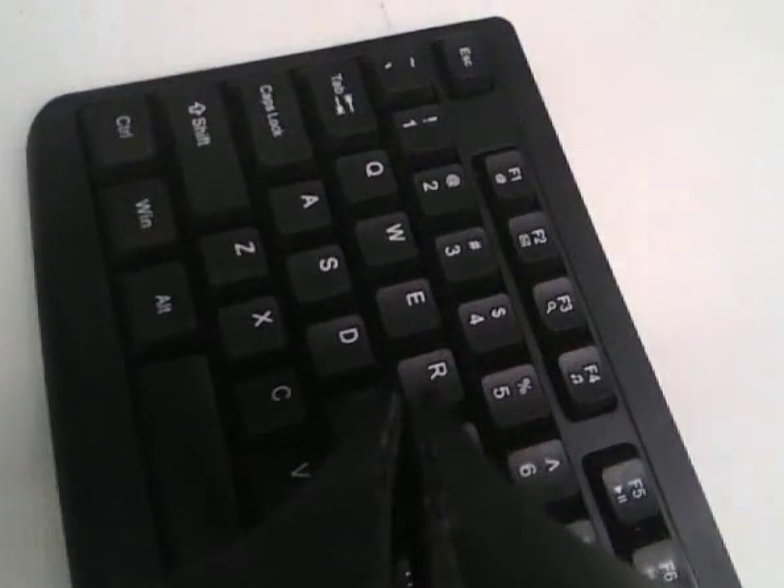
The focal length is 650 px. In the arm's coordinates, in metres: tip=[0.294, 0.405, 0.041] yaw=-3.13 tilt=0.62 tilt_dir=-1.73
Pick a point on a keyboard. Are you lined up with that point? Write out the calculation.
Keyboard: at (270, 237)
Where the gripper would land if lowered straight down: (380, 469)
Error right in the image ≈ -0.028 m
Error up in the image ≈ 0.055 m
Image right, in the arm's axes = (cos(yaw), sin(yaw)) = (cos(-3.13), sin(-3.13)) = (-1.000, -0.012)
Image up, in the arm's axes = (-sin(yaw), cos(yaw)) = (0.012, -1.000)
Move = error right × image right + error up × image up = -0.028 × (-1.000, -0.012) + 0.055 × (0.012, -1.000) = (0.029, -0.055) m
Goal = tip + move = (0.294, 0.405) + (0.029, -0.055) = (0.323, 0.350) m
Length of the move = √(0.029² + (-0.055)²) = 0.062 m
Lined up (within 0.02 m)? 0.062 ≥ 0.02, so no
